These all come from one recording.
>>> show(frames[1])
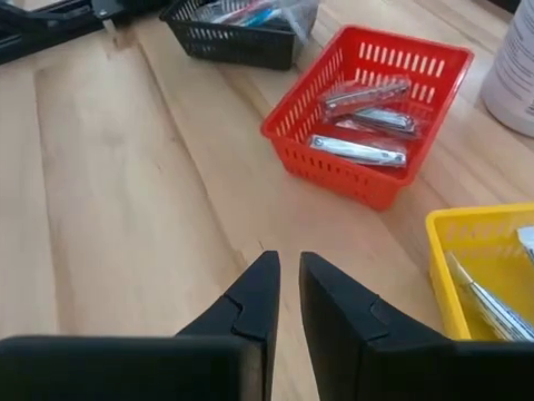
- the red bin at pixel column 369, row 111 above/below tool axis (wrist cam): 0.7 inches up.
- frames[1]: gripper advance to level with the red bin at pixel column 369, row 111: 9.2 inches.
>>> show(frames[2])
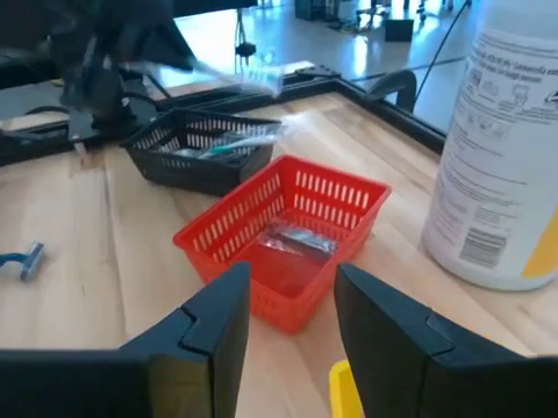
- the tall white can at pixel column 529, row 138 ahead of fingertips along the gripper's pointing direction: 5.0 inches.
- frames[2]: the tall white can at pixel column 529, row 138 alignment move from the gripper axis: 5.7 inches right / 0.7 inches up.
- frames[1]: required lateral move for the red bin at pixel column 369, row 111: Right.
